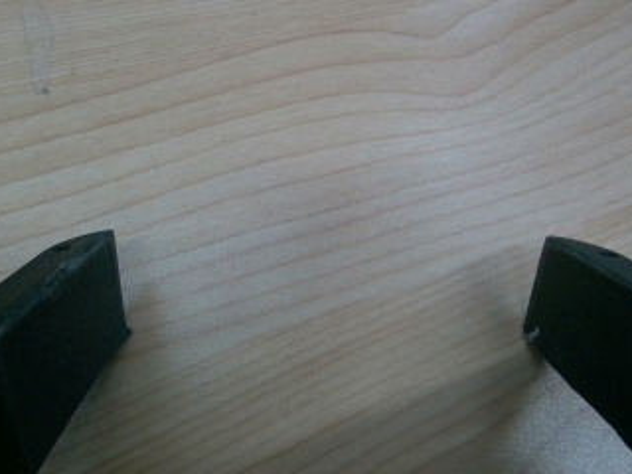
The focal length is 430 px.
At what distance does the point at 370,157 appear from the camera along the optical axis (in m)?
0.12

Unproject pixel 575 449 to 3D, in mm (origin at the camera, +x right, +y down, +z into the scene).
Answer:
(53, 44, 92)

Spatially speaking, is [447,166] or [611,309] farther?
[447,166]

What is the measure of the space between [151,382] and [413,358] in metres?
0.06

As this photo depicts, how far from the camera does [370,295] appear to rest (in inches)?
4.03

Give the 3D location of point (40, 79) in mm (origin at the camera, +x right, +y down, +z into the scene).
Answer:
(-83, -47, 122)

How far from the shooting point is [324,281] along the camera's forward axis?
0.10 m

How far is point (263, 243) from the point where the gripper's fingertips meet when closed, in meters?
0.02

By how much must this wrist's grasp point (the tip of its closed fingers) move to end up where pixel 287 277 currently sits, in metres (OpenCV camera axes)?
(-0.008, 0.002, -0.011)

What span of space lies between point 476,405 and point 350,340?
3.0 cm

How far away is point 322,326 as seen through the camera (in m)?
0.10

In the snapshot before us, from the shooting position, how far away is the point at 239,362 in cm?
9.3

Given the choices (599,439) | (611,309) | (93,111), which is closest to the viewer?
(611,309)

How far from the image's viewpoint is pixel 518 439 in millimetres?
92

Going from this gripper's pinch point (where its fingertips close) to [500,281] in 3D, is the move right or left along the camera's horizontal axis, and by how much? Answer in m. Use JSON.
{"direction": "right", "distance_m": 0.043}

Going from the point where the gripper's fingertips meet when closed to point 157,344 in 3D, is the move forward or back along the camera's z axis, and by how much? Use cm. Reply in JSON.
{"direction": "back", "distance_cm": 2.0}

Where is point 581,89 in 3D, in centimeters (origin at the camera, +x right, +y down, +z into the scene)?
(7.9, -4.4, 13.4)

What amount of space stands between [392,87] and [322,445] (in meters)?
0.10

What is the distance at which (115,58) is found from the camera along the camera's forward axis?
128mm

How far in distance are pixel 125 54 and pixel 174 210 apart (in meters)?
0.06

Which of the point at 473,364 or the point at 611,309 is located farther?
the point at 473,364

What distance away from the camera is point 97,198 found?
10.7 cm

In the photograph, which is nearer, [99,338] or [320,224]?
[99,338]

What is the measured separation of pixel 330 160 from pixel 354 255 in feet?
0.09

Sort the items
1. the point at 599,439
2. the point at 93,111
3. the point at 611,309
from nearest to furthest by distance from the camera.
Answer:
the point at 611,309 < the point at 599,439 < the point at 93,111

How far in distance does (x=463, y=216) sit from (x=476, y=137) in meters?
0.03

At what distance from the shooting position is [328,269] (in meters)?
0.10
